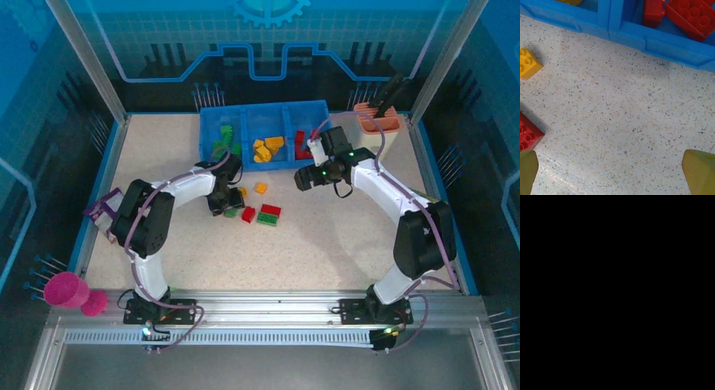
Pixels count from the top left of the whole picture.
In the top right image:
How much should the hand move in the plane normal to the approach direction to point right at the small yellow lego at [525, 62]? Correction is 11.2 cm left and 2.2 cm up.
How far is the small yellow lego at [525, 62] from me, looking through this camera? It's 21.4 cm away.
